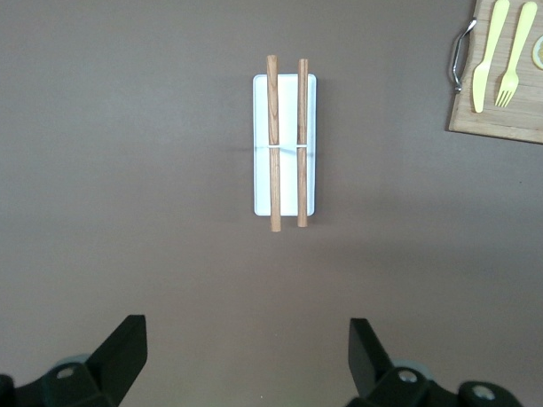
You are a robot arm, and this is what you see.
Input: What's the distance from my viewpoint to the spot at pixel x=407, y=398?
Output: 9.4 cm.
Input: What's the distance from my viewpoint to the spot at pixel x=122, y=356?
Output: 12.7 cm.
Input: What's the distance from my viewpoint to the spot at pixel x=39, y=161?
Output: 61.8 cm.
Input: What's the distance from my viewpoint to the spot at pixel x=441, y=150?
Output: 59.5 cm.
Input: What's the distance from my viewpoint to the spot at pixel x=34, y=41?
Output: 58.8 cm.
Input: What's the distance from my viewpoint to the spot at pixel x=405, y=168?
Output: 60.2 cm.
